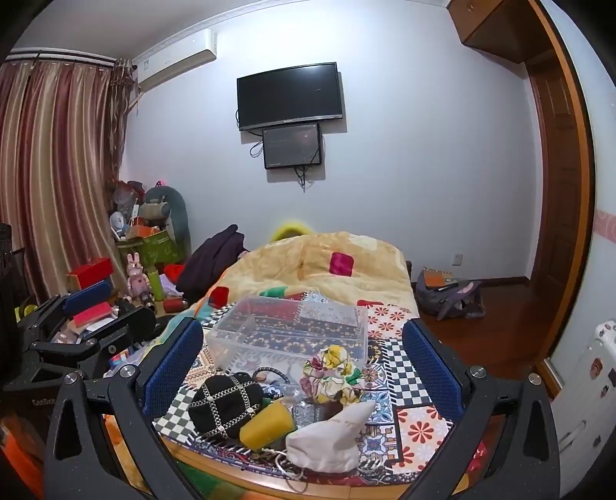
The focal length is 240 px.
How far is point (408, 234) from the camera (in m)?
1.576
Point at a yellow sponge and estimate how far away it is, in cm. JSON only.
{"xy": [266, 423], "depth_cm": 21.2}
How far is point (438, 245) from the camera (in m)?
1.558
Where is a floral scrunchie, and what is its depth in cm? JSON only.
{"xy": [333, 375], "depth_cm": 27.7}
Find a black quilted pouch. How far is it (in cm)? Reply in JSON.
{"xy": [225, 400], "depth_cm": 26.2}
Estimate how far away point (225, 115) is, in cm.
151.0
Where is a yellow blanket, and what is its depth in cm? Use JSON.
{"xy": [327, 265], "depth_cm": 85.5}
